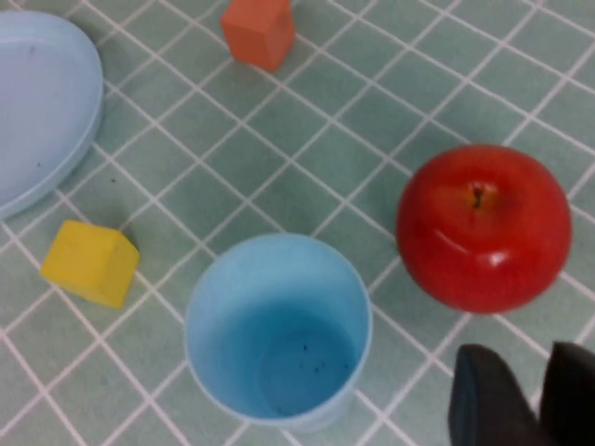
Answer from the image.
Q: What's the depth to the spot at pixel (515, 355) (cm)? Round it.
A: 30 centimetres
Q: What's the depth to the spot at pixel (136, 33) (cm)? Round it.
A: 45 centimetres
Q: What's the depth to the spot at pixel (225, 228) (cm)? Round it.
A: 36 centimetres
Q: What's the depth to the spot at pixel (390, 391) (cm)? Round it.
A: 30 centimetres
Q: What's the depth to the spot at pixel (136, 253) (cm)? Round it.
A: 34 centimetres
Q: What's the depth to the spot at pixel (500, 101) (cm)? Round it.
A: 38 centimetres
